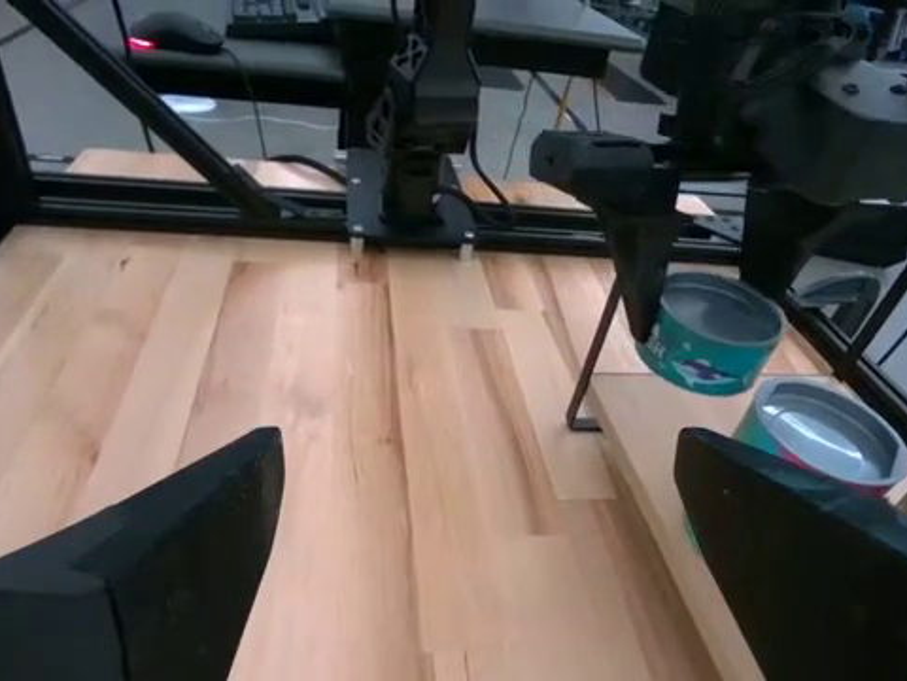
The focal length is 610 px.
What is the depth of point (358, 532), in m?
0.34
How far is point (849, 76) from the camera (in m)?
0.23
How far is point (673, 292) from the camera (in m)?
0.32
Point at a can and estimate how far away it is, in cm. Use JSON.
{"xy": [711, 343], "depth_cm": 28.7}
